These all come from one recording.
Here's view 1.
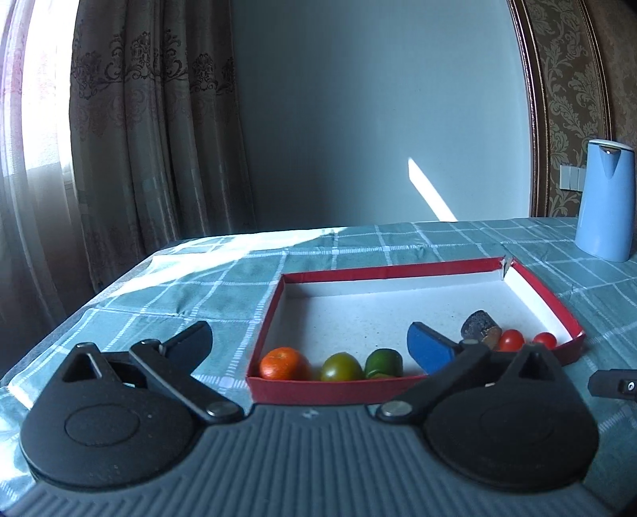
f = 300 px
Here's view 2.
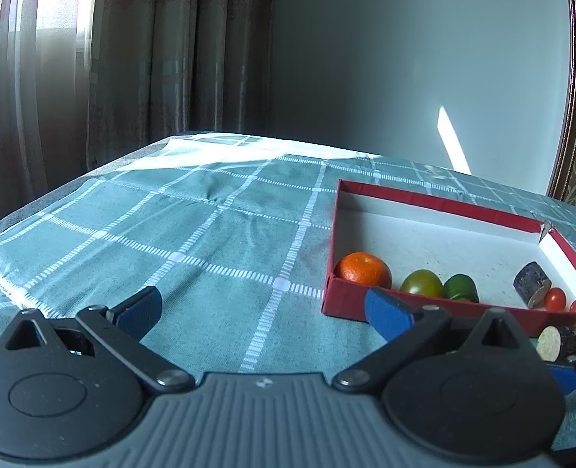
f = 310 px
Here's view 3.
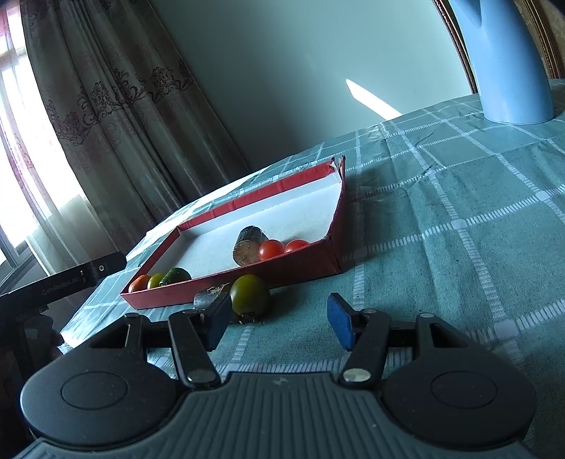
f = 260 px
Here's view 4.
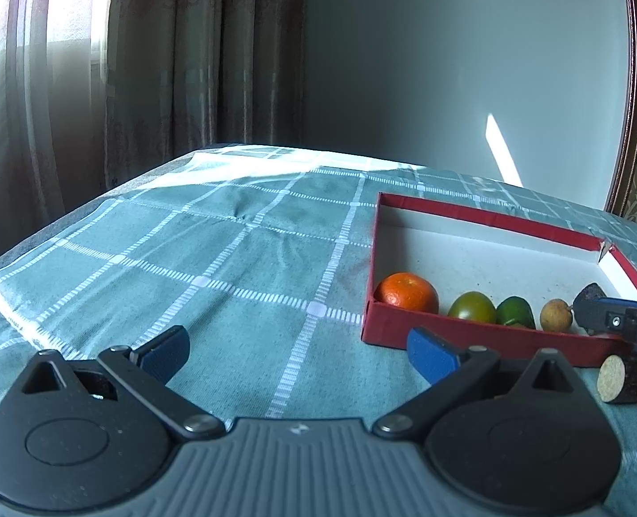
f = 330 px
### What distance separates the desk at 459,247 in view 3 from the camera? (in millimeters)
158mm, roughly.

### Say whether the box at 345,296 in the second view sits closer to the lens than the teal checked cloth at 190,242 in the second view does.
Yes.

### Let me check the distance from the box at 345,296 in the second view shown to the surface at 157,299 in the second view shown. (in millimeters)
About 120mm.

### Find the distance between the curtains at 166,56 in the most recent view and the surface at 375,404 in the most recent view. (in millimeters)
That's roughly 871mm.

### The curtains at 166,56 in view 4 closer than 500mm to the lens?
No.

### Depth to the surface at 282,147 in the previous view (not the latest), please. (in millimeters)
The depth is 1295mm.

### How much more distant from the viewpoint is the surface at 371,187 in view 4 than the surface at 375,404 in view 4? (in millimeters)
297mm farther.

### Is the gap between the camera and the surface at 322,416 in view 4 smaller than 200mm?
Yes.

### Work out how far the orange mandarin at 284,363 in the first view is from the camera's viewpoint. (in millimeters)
Roughly 222mm from the viewpoint.

